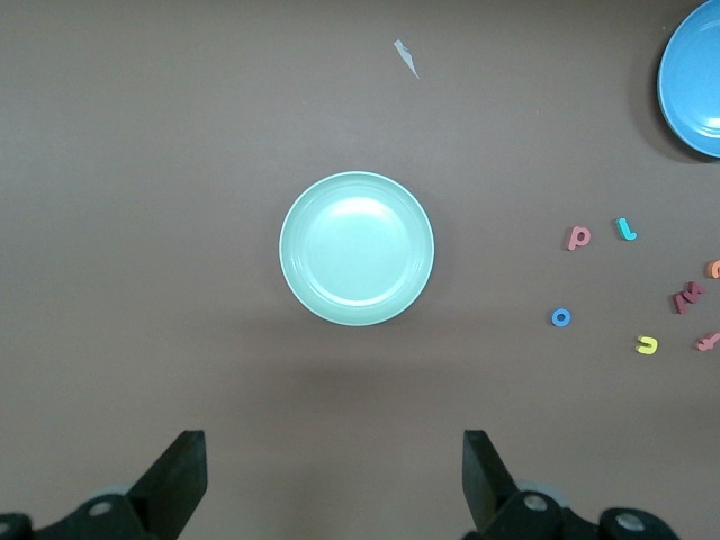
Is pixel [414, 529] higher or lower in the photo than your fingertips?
lower
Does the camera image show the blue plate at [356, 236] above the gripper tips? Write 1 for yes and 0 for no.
1
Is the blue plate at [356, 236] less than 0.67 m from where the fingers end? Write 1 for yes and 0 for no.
1
